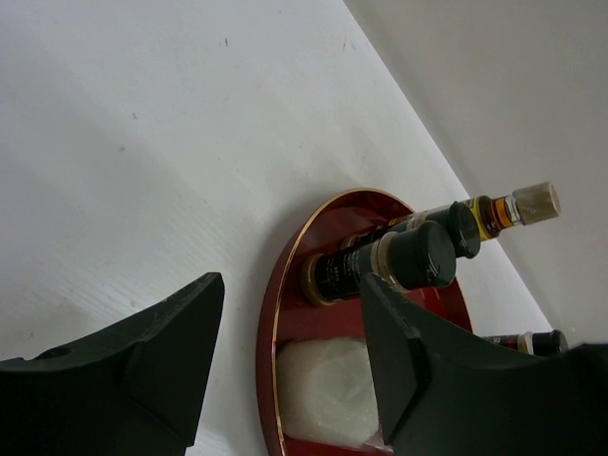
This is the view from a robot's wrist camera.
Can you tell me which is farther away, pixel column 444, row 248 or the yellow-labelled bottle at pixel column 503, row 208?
the yellow-labelled bottle at pixel column 503, row 208

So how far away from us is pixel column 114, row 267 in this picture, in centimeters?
20.0 centimeters

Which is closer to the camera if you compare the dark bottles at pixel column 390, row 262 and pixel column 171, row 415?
pixel column 171, row 415

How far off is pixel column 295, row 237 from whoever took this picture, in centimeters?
27.5 centimeters

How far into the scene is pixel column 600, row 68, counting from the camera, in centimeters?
44.2 centimeters

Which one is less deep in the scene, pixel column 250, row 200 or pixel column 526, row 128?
pixel column 250, row 200

